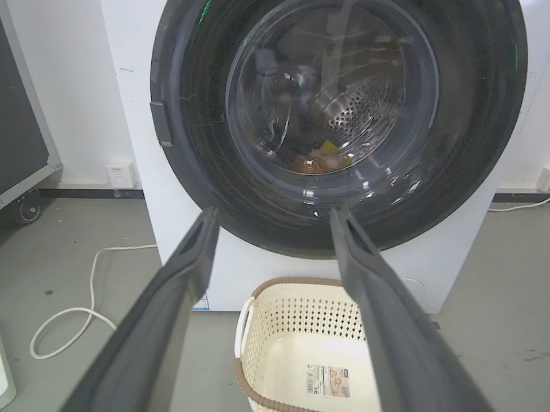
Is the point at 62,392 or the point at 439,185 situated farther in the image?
the point at 62,392

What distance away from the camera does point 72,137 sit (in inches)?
40.16

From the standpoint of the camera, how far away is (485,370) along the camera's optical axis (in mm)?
555

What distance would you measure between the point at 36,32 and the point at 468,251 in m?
1.33

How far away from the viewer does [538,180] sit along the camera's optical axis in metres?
1.03

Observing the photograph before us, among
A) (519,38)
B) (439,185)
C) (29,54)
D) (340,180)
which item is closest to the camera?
(519,38)

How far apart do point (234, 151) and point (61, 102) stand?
2.918 feet

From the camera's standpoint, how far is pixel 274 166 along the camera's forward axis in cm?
48.7

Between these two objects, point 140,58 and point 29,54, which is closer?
point 140,58

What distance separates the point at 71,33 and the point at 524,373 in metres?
1.48

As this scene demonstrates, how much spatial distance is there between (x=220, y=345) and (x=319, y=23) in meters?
0.63

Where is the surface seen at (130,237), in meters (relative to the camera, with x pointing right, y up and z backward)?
(-0.481, -0.107, -0.934)

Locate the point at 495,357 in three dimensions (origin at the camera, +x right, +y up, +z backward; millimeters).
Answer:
(468, -325, -576)

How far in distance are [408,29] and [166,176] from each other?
0.41 m

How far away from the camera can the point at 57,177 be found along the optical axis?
43.77 inches

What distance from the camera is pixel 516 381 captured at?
20.97 inches

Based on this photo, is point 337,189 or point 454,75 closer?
point 454,75

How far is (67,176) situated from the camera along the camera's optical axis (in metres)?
1.11

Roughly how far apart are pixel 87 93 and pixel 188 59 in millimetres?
805

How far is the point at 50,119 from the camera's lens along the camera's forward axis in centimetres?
98.4

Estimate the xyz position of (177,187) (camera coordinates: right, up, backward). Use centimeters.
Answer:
(-16.5, 3.0, -47.7)

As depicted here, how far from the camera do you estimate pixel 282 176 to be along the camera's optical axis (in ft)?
1.62

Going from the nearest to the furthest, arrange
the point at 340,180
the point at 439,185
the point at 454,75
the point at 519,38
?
the point at 519,38 → the point at 454,75 → the point at 439,185 → the point at 340,180
